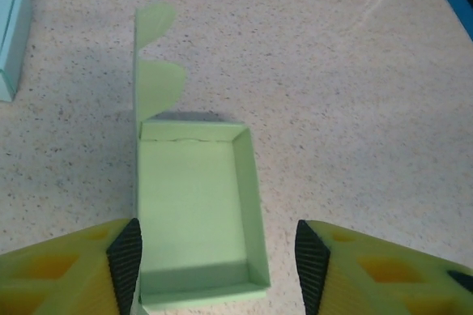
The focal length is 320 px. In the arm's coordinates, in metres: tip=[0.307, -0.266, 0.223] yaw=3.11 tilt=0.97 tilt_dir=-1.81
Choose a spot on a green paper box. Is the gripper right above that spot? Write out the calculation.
Green paper box: pixel (194, 201)
Going straight down, the gripper lands at: (150, 263)
Offset right in the picture ≈ 0.036 m
Offset up in the picture ≈ 0.056 m
Picture right, in the arm's axes = (cos(yaw), sin(yaw)) = (cos(3.11), sin(3.11)) = (-1.000, 0.032)
Picture up, in the arm's axes = (-sin(yaw), cos(yaw)) = (-0.032, -1.000)
Move = offset right × picture right + offset up × picture up = 0.036 × (-1.000, 0.032) + 0.056 × (-0.032, -1.000) = (-0.038, -0.055) m
Target = tip + move = (0.307, -0.266) + (-0.038, -0.055) = (0.269, -0.321) m
Length of the move = √((-0.038)² + (-0.055)²) = 0.067 m
Lined up (within 0.02 m)? 0.067 ≥ 0.02, so no
